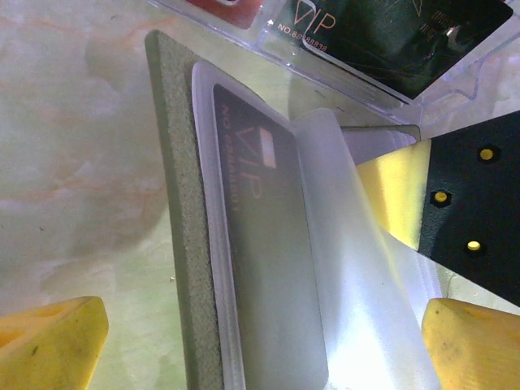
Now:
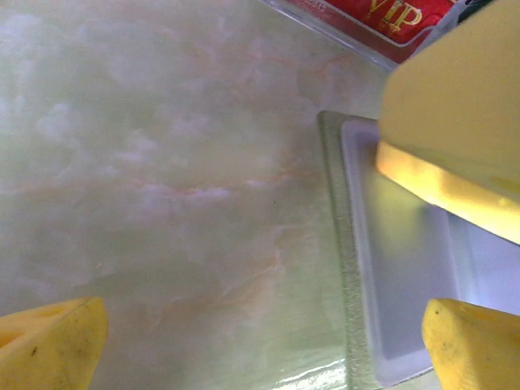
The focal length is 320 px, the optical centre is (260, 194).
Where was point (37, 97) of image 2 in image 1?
out of view
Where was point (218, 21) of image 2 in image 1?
out of view
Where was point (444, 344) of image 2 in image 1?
on the gripper
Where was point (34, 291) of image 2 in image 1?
out of view
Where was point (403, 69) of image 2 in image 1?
moved
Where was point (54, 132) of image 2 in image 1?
out of view
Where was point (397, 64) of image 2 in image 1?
[245, 30]
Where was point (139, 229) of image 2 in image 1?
out of view
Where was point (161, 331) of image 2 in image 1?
out of view
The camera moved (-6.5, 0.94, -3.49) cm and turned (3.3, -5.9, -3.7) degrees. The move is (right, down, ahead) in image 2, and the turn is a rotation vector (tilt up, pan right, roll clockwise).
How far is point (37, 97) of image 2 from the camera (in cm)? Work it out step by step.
Same point in image 1: out of view, so can't triangulate
Depth by eye ~ 11.9 cm
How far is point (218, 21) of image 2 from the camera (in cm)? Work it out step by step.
Same point in image 1: out of view, so can't triangulate
Depth by eye ~ 14.9 cm
